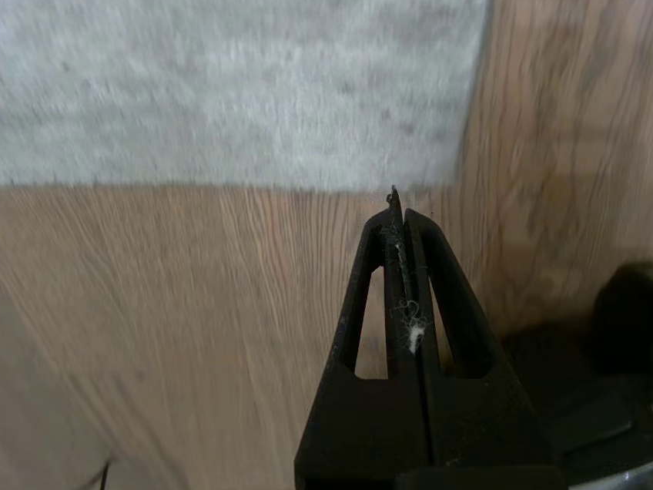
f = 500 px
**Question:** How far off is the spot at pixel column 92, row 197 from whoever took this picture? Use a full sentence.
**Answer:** The spot at pixel column 92, row 197 lies at roughly 50.2 centimetres from the camera.

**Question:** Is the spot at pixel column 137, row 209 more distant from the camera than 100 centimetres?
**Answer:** No.

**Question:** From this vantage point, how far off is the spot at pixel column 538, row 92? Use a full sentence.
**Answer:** Seen from the camera, the spot at pixel column 538, row 92 lies at a depth of 43.2 centimetres.

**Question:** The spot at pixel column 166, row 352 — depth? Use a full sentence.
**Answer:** From the lens, the spot at pixel column 166, row 352 is about 63.8 centimetres away.

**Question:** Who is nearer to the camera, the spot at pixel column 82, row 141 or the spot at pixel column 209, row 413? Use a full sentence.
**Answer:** Between the spot at pixel column 82, row 141 and the spot at pixel column 209, row 413, the lens is nearest to the spot at pixel column 82, row 141.

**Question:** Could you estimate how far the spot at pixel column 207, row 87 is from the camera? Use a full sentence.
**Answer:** From the lens, the spot at pixel column 207, row 87 is about 42.4 centimetres away.

